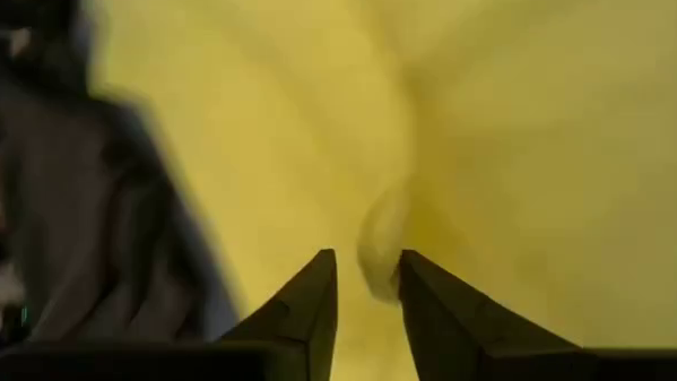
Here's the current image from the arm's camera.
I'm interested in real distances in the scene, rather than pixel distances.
- Now find how far the spot at 96,162 is from the spot at 346,85.
- The real-world distance between the spot at 346,85 and the spot at 96,162 is approximately 0.194 m.
- Check whether the distance from the camera to the spot at 96,162 is below 0.6 m. Return a boolean.
- True
- How far back from the lens is the spot at 649,79?
- The spot at 649,79 is at a depth of 0.091 m.
- camera distance: the spot at 513,314 less than the spot at 584,183? Return a boolean.
- True
